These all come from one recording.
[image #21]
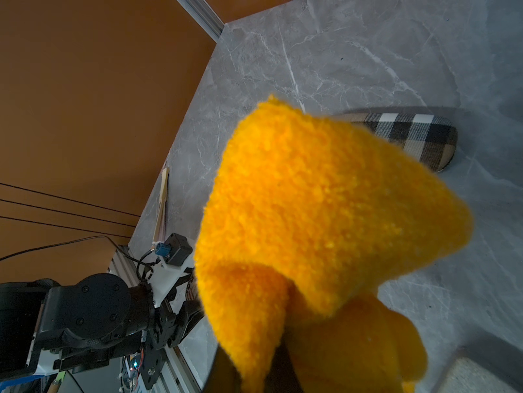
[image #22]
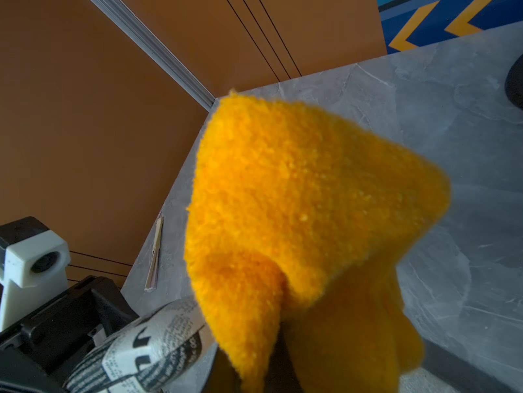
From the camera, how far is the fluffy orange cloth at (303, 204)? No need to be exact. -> 6 centimeters.
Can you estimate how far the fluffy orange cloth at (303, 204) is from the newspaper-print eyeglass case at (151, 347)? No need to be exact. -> 12 centimeters.
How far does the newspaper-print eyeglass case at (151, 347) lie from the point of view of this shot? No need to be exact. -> 12 centimeters.
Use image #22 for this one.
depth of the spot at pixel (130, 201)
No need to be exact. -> 70 centimeters.
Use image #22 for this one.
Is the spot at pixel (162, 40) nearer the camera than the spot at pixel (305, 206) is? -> Nope.
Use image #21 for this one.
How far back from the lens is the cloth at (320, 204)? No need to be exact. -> 6 centimeters.
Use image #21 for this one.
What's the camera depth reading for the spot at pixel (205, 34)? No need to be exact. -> 68 centimeters.
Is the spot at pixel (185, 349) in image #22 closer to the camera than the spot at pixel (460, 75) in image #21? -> Yep.
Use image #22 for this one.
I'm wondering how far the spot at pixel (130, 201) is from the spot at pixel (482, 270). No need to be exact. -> 81 centimeters.
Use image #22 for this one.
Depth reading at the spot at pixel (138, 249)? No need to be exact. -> 74 centimeters.
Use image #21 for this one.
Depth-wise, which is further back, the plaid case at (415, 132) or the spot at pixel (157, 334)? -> The spot at pixel (157, 334).
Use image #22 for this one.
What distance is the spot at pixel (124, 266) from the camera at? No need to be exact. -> 72 centimeters.
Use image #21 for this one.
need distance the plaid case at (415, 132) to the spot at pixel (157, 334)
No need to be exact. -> 40 centimeters.
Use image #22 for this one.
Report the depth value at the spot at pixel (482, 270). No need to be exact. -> 24 centimeters.
